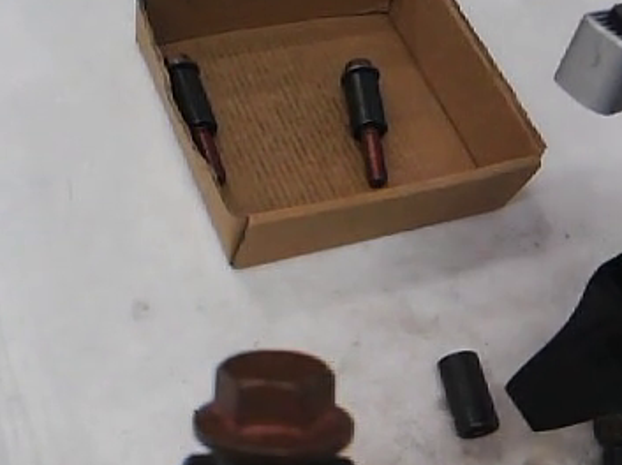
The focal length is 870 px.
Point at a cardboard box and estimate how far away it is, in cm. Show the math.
Pixel: (460, 69)
Endpoints: (172, 127), (488, 53)
Span in the image = sqrt((488 - 172)^2 + (127 - 53)^2) = 325 px
True span ≈ 16.6 cm
Depth = focal length * true span / span in the image = 870 * 16.6 / 325 = 44.4 cm
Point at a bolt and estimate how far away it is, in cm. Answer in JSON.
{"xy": [275, 405], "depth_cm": 10.5}
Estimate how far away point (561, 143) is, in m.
0.473
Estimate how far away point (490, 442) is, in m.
0.370
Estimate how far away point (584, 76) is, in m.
0.265
